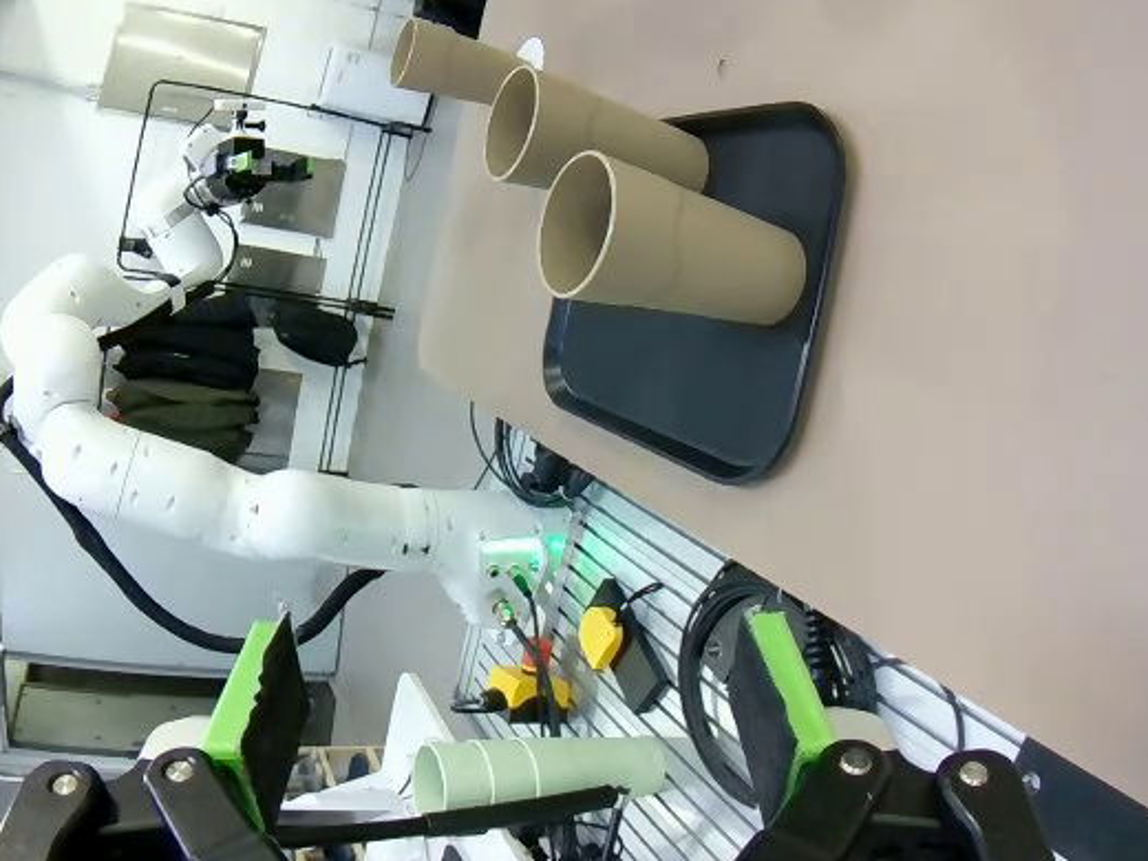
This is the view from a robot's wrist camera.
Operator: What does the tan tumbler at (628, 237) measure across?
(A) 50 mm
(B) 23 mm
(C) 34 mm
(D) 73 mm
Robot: D
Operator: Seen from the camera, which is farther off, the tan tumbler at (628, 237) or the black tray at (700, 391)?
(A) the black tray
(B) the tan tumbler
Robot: A
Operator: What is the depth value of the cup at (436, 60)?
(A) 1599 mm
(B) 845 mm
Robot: B
